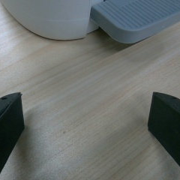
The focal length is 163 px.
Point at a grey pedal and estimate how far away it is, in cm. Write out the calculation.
Location: (140, 16)
Opposite edges: (94, 21), (178, 21)
Span in the image = 178 - 94 = 84 px
Actual span ≈ 6.2 cm
Distance = focal length · actual span / span in the image = 163 · 6.2 / 84 = 12.0 cm
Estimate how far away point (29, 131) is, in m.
0.104
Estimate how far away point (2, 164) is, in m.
0.069
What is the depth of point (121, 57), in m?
0.136
